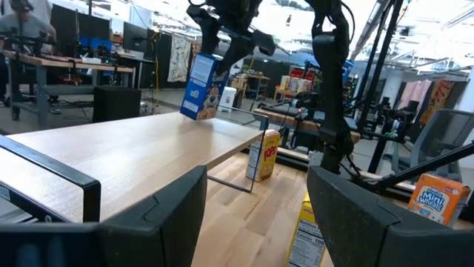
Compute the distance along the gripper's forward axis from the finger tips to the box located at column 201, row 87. The box located at column 201, row 87: 0.345 m.
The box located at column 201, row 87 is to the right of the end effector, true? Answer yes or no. No.
